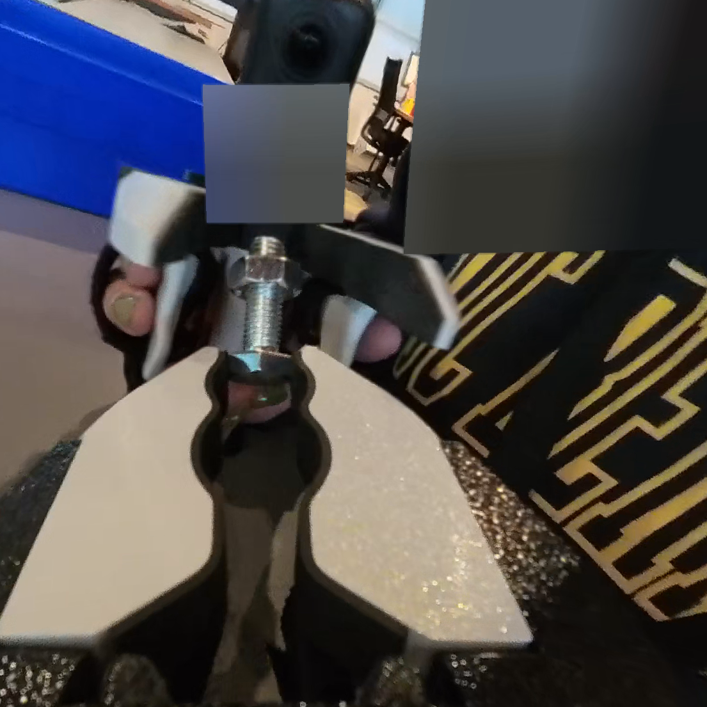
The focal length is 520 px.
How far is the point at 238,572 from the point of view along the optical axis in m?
0.184

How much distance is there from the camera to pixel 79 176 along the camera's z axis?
360mm

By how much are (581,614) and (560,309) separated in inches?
6.24

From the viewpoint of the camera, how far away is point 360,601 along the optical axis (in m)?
0.066

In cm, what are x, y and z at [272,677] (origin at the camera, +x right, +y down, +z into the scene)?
(-2.7, 10.6, 15.7)

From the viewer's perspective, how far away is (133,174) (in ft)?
0.405

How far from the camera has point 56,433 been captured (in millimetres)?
193

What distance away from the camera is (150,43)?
6.191 ft

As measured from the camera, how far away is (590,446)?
0.187 meters

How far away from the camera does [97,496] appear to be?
7.5 centimetres

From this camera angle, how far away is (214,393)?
107 mm

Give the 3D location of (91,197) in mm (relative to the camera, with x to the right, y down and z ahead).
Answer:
(-204, -118, 374)

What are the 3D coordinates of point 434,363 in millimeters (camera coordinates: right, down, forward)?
(35, 7, 261)
